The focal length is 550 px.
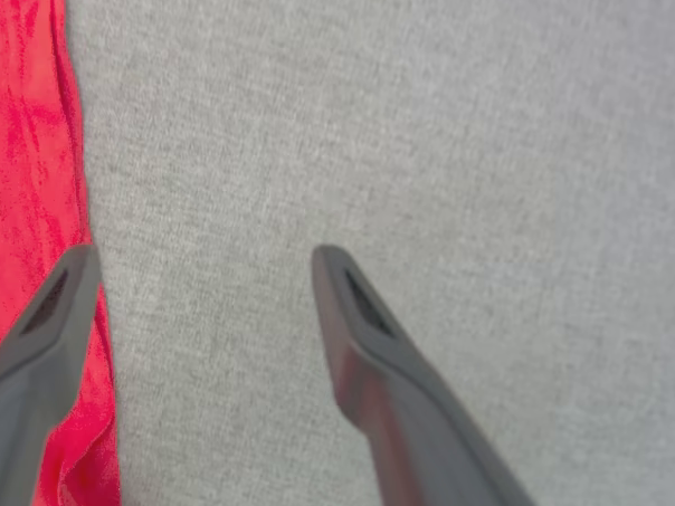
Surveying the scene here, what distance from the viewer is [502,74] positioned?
0.222 metres

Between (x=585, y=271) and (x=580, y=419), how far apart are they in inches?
2.15

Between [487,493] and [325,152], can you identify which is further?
[325,152]

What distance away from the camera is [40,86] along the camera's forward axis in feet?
0.558

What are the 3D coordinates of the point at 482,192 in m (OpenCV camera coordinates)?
(0.052, -0.023, 0.218)

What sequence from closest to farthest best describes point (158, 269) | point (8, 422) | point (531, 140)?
point (8, 422)
point (158, 269)
point (531, 140)

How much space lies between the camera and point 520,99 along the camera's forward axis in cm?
22.4

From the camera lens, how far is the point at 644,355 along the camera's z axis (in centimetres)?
23.6

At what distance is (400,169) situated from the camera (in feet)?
0.688

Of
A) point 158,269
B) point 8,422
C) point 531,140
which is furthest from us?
point 531,140

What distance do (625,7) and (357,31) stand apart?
110 millimetres

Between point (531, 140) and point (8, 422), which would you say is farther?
point (531, 140)

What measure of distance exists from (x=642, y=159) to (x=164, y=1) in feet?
0.625

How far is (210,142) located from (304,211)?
0.042 meters

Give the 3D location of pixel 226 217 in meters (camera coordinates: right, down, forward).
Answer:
(-0.039, -0.013, 0.192)

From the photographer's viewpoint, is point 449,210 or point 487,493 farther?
point 449,210

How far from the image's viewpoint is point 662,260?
239 mm

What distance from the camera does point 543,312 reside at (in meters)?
0.225

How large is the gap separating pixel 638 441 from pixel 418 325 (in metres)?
0.096

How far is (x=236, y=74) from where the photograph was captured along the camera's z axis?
0.192 meters

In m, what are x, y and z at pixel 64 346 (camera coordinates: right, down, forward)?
(-0.043, 0.015, 0.081)

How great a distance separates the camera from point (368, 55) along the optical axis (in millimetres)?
207

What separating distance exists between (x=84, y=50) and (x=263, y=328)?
0.389 feet
